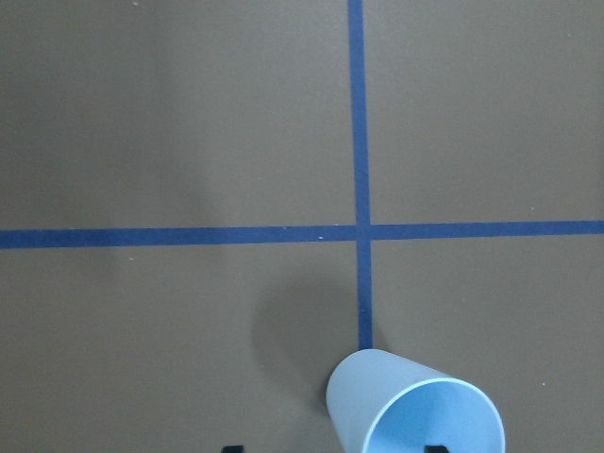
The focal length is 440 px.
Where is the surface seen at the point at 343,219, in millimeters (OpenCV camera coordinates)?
(26, -6, 278)

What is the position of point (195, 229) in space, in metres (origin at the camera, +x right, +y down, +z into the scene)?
(-0.062, 0.001, 0.257)

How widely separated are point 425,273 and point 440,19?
0.168m

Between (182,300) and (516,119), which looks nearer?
(182,300)

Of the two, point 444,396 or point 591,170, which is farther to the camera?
point 591,170

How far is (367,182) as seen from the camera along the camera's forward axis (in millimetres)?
281

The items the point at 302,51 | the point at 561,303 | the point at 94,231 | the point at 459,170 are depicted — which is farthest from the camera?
the point at 561,303

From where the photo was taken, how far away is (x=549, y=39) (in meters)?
0.310

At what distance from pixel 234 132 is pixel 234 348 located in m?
0.130

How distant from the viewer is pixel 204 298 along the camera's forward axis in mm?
259

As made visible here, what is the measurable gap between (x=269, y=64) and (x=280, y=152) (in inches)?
2.07

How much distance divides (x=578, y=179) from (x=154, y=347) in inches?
12.34

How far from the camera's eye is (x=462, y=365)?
11.91 inches

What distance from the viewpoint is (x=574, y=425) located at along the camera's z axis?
328 mm

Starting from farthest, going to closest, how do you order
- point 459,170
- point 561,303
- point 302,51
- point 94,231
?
point 561,303 → point 459,170 → point 302,51 → point 94,231

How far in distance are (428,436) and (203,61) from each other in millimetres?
254

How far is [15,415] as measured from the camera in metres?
0.238

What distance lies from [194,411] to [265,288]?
83 mm

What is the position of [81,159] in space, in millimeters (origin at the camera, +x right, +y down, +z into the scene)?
(-121, -38, 241)

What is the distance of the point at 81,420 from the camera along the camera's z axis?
24.6cm

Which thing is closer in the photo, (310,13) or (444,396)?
(444,396)

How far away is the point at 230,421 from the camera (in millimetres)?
266

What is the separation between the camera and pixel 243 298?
0.869 feet
